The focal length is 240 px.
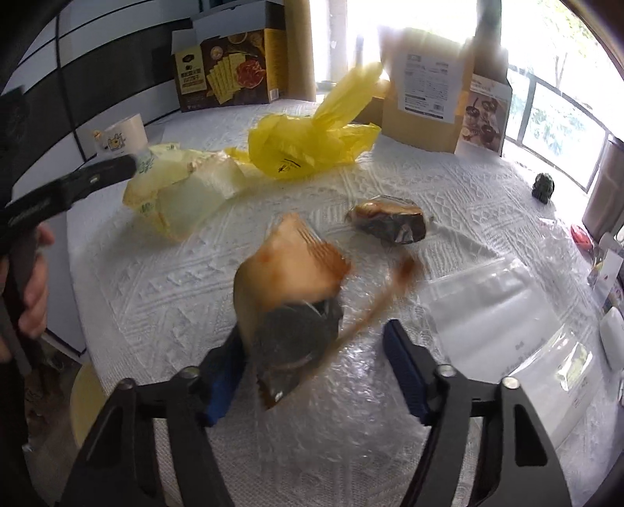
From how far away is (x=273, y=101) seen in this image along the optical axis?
1.693 feet

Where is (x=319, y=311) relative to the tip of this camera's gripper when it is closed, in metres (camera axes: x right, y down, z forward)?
(0.000, -0.021, -0.056)

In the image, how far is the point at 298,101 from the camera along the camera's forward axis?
20.12 inches

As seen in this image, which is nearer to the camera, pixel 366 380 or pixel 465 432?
pixel 465 432

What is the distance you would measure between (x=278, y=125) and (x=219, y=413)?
20.6 centimetres

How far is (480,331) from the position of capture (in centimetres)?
11.5

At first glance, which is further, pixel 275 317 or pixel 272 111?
pixel 272 111

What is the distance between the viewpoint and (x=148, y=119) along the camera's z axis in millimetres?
556

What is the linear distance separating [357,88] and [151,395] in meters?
0.24

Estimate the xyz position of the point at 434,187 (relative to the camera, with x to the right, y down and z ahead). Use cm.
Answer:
(12.5, -7.8, 22.0)

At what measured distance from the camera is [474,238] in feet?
0.55

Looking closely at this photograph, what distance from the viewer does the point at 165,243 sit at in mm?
179

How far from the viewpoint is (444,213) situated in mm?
191

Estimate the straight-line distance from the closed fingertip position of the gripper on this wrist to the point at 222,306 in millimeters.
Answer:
60

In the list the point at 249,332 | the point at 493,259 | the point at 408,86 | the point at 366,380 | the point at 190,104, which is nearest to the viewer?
the point at 249,332

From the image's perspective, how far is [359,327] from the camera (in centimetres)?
12.6

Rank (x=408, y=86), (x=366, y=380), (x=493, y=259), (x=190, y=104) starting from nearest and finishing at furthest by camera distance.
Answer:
(x=366, y=380) → (x=493, y=259) → (x=408, y=86) → (x=190, y=104)

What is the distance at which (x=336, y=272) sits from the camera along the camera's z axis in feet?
0.27

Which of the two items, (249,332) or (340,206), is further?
(340,206)

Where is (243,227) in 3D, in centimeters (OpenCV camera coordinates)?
(-5.8, -2.7, 18.6)

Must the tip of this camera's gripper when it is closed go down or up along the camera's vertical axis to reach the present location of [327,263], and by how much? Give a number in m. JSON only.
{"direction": "up", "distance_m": 0.036}

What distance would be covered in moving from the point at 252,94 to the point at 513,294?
0.65 metres

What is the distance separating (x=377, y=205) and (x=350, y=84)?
0.12 m

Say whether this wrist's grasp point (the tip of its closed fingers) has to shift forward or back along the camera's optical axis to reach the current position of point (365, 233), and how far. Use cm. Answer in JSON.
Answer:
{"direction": "forward", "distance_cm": 4.6}

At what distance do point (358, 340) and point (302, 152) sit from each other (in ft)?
0.52

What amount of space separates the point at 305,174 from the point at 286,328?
18.4cm

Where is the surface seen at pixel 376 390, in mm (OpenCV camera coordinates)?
(30, 63, 102)
